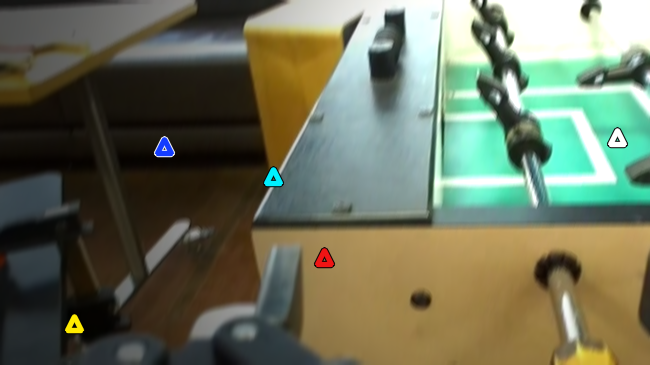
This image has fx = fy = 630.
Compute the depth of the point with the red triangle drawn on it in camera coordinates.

0.42 m

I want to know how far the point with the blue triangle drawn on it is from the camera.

2.78 m

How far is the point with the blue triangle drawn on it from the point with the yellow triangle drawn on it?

2.29 m

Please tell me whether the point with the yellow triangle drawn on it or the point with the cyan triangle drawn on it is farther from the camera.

The point with the cyan triangle drawn on it

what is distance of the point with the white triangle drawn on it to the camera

0.76 m

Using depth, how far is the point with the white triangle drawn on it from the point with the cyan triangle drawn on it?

1.83 m

